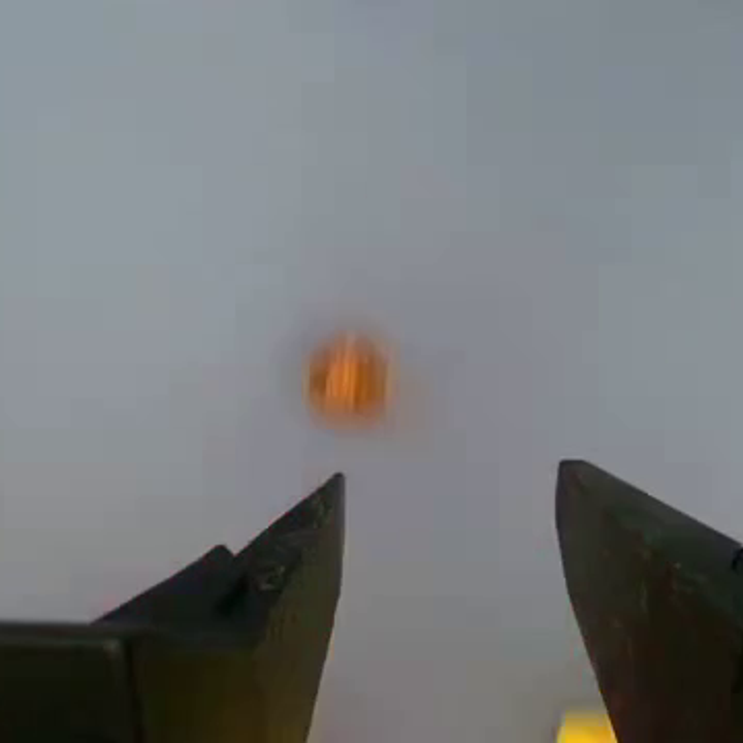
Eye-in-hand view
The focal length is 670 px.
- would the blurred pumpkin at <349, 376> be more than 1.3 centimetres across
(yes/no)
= Yes
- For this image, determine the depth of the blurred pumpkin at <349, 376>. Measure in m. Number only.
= 0.184
